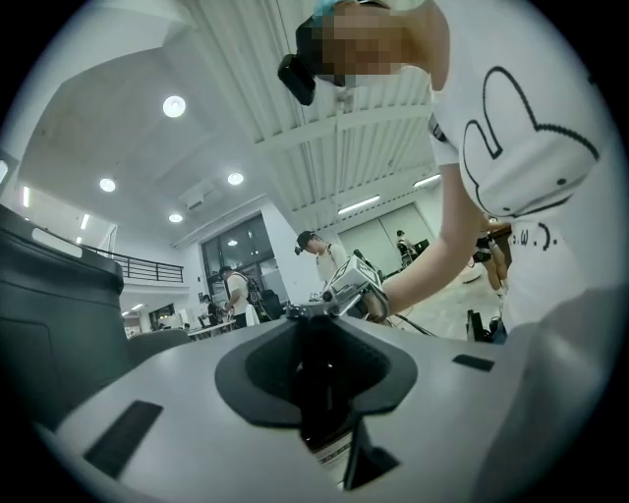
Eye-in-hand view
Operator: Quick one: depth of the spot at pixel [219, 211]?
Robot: 5.04 metres.
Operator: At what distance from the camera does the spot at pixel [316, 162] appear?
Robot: 2.23 metres.
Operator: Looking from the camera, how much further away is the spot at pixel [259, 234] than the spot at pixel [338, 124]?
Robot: 3.89 metres.
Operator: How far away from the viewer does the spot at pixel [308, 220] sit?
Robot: 4.06 metres.
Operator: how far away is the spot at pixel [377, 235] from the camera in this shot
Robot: 5.04 metres.
